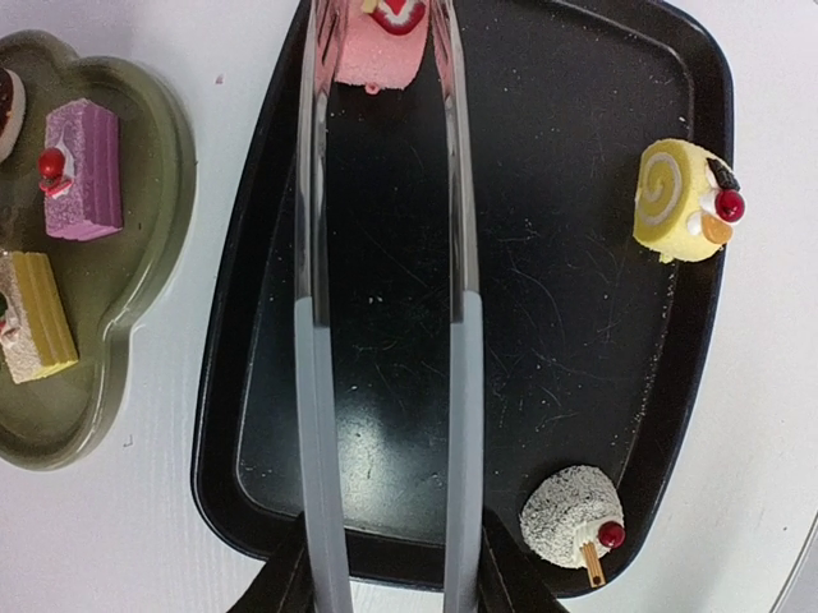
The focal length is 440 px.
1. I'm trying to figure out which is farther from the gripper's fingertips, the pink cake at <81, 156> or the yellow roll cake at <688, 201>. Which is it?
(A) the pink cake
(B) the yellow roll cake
A
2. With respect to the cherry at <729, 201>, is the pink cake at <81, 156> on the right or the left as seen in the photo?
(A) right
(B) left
B
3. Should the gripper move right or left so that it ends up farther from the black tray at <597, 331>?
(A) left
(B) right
A
